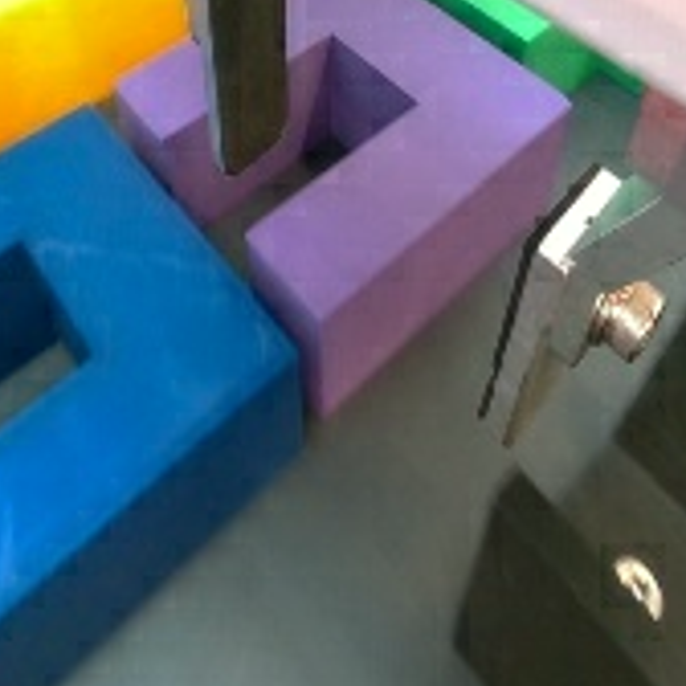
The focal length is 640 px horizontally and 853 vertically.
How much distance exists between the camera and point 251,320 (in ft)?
0.488

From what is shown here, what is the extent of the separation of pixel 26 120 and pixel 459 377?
0.545ft

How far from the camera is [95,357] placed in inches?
5.62

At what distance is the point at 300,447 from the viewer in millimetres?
165

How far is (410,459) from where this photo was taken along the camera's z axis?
6.53 inches

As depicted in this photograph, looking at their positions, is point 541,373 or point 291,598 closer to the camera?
point 541,373

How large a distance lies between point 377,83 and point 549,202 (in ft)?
0.212

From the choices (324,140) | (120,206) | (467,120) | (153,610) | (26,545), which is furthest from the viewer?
(324,140)

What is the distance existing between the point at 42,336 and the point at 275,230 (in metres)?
0.073

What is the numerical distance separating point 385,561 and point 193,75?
0.409ft

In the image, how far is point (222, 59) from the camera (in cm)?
15.0

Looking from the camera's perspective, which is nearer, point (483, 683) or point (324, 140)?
point (483, 683)

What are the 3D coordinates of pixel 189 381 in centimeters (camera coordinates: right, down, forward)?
(-3.4, 0.6, 14.0)

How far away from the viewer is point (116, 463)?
0.129 metres

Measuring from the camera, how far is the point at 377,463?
0.165 metres

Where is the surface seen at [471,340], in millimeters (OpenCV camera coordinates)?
(37, 0, 186)

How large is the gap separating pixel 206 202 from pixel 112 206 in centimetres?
4.1

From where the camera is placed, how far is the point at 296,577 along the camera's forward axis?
0.149 m

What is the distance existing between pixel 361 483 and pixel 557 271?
0.075 m

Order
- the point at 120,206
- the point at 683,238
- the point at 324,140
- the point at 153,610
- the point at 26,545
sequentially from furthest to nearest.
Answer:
the point at 324,140 → the point at 120,206 → the point at 153,610 → the point at 26,545 → the point at 683,238

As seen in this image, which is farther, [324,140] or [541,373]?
[324,140]

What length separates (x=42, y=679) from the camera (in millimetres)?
130

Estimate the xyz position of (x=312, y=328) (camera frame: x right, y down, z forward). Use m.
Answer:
(-0.007, -0.002, 0.154)
